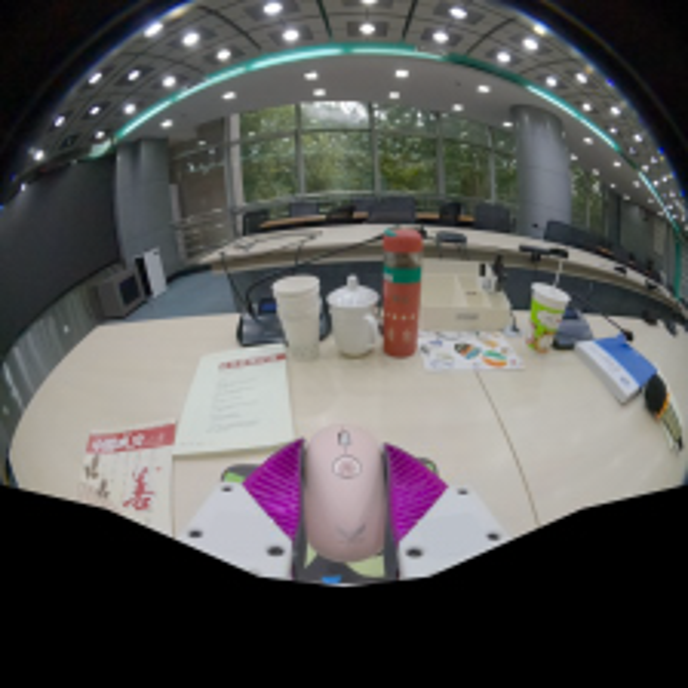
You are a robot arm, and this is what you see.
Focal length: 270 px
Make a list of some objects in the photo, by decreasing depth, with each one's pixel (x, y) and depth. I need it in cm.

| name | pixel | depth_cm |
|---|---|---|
| beige storage box | [453, 296] | 56.0 |
| sticker sheet | [440, 351] | 49.2 |
| white lidded teacup | [354, 327] | 45.1 |
| white paper cup | [548, 305] | 39.3 |
| red bottle | [403, 250] | 39.2 |
| white paper document | [234, 400] | 39.1 |

